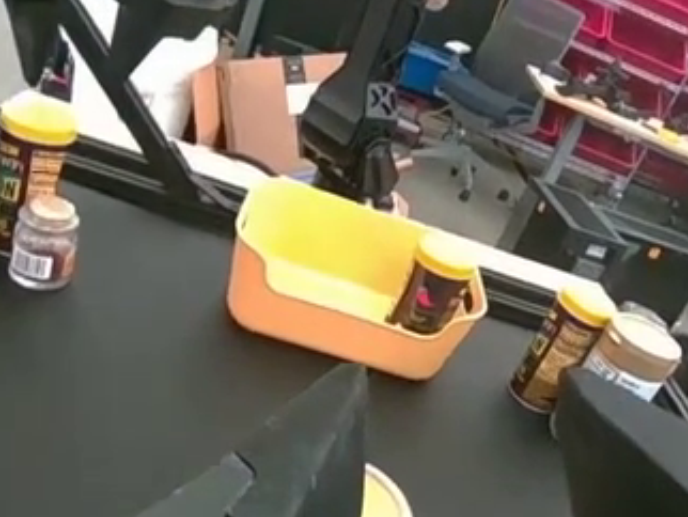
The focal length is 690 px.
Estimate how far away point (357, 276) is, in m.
0.655
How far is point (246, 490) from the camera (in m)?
0.065
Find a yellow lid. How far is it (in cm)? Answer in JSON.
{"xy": [37, 118], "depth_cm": 47.6}
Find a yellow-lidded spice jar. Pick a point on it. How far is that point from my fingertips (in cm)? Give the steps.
Where the fingertips would meet: at (460, 390), depth ≈ 10.9 cm
Yellow-lidded spice jar: at (584, 308), depth ≈ 55.8 cm
Forward = object depth - fingertip depth = 55.8 - 10.9 = 44.9 cm
Right of the fingertips ≈ 14.3 cm
Down from the fingertips ≈ 1.1 cm
Straight-line distance = √(forward² + right² + down²) = √(44.9² + 14.3² + 1.1²) = 47.1 cm
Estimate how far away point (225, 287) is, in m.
0.582
